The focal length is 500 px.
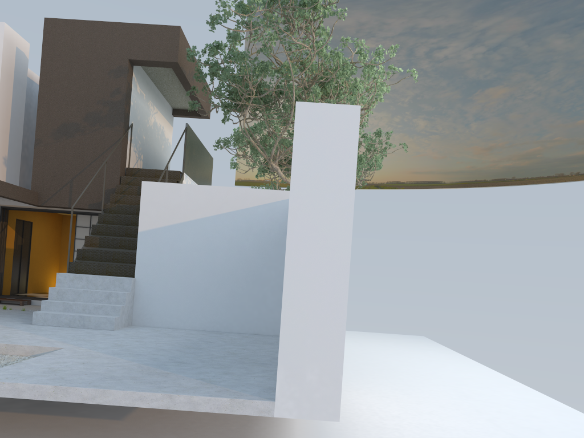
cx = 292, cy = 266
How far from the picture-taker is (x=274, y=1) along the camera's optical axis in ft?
24.3

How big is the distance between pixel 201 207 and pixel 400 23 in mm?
16935

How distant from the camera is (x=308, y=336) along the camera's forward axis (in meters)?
3.74

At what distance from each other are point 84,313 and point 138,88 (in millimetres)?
5670

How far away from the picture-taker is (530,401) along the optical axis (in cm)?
784

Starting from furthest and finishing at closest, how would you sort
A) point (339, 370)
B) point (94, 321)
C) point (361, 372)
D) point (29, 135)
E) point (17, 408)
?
point (29, 135) → point (361, 372) → point (94, 321) → point (17, 408) → point (339, 370)

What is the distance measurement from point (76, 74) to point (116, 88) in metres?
0.85

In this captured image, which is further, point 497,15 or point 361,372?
point 497,15

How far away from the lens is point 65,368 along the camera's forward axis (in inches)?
173

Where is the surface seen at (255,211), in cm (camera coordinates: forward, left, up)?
(780, 56, 86)

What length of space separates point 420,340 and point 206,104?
9.11 meters

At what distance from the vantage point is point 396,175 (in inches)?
811

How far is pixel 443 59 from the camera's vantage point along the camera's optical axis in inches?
786

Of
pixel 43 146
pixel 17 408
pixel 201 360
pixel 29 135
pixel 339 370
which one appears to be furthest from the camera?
pixel 29 135

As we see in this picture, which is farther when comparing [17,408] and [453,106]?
[453,106]

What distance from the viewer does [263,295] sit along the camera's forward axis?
777cm

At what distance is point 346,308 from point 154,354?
256 cm

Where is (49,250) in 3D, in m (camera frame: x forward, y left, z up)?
(12.89, 6.21, 0.41)

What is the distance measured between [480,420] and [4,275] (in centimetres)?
997

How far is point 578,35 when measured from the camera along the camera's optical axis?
1711cm

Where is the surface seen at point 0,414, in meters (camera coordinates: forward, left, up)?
(5.36, 3.11, -1.58)

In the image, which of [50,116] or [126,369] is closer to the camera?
[126,369]

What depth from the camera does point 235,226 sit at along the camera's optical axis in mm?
7798
